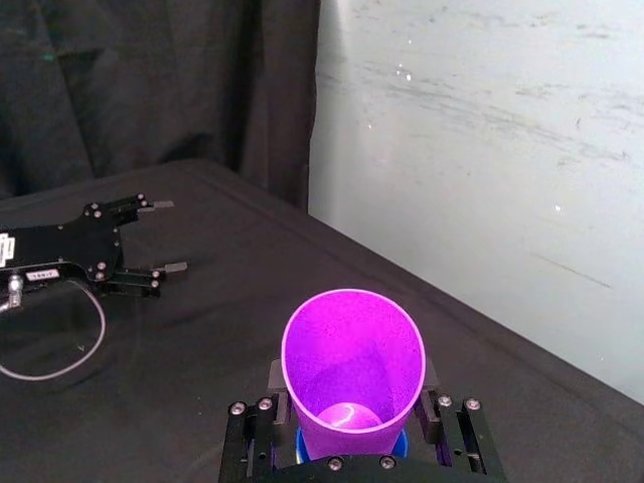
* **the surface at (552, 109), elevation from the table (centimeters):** 17.6
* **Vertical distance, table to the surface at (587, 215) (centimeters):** 4.7
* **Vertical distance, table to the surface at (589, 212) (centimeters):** 5.3
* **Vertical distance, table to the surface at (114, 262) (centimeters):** 11.2
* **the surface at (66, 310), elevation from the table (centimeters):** 0.0
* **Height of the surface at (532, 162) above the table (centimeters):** 9.6
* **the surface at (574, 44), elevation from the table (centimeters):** 26.0
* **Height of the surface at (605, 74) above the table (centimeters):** 23.0
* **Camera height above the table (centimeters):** 31.0
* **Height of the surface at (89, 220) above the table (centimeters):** 13.1
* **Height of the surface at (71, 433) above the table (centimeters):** 0.0
